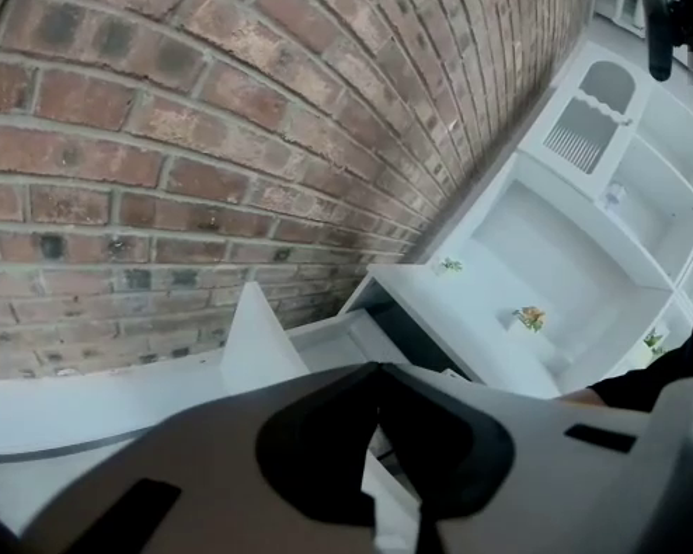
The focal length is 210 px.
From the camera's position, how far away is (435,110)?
0.364m

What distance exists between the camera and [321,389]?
0.081 metres

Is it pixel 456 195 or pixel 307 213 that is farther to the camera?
pixel 456 195

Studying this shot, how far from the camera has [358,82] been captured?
246mm

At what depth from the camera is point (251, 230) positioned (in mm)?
350

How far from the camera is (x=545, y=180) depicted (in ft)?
1.605

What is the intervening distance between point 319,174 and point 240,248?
0.190 metres

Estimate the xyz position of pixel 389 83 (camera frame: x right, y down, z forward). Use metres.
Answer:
(0.062, -0.323, 0.269)

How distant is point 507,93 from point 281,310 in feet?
3.299

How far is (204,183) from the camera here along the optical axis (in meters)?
0.244

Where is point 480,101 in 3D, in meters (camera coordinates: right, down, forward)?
(0.364, -0.496, 0.411)

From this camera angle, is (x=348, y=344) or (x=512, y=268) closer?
(x=348, y=344)

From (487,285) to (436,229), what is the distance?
33.8 centimetres

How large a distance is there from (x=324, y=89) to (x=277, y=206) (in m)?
0.198

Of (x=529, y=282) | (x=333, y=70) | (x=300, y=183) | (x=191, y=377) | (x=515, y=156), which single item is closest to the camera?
(x=333, y=70)

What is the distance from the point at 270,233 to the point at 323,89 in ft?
0.830

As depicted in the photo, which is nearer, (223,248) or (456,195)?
(223,248)

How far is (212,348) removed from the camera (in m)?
0.510

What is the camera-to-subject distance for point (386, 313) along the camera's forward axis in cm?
66.2

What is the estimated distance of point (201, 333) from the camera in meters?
0.444

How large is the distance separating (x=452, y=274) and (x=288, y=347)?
25.17 inches

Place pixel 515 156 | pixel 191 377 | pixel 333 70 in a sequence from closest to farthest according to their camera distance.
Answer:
pixel 333 70
pixel 191 377
pixel 515 156

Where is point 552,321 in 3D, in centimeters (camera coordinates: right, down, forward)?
(83.3, 20.3, 63.2)
